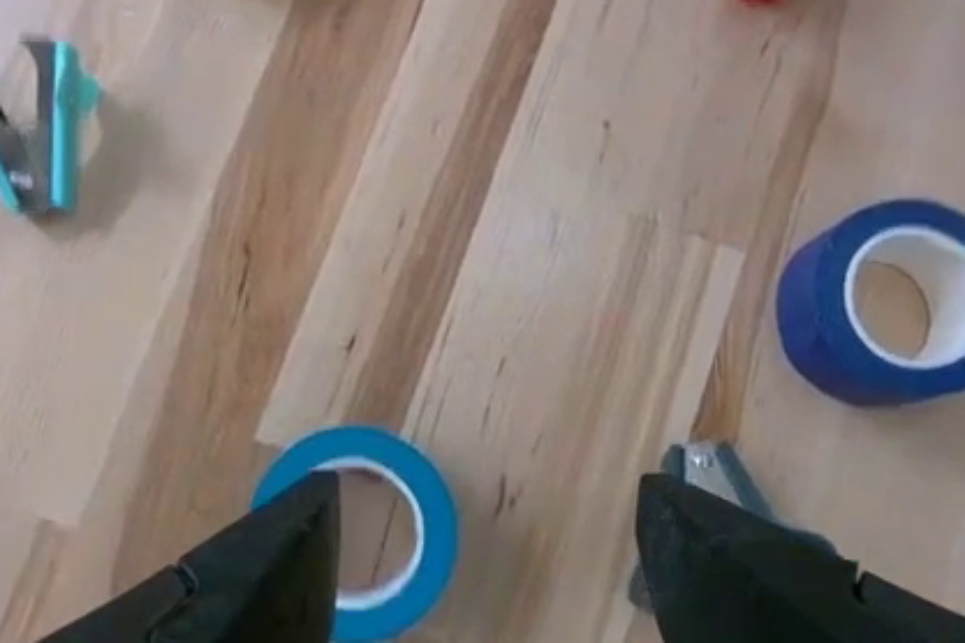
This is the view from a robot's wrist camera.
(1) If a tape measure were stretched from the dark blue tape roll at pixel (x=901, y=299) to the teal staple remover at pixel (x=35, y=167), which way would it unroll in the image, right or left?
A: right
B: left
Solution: B
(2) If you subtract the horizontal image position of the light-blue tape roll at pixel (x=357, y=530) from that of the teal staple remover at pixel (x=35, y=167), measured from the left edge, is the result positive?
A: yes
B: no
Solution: B
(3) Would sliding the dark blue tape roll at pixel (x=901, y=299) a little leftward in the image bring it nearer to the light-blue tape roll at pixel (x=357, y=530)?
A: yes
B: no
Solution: A
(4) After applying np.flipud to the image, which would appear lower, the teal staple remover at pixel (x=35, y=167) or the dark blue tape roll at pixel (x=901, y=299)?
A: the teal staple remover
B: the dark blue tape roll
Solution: A
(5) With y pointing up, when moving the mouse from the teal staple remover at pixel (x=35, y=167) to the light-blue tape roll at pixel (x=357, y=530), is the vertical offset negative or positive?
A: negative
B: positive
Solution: A
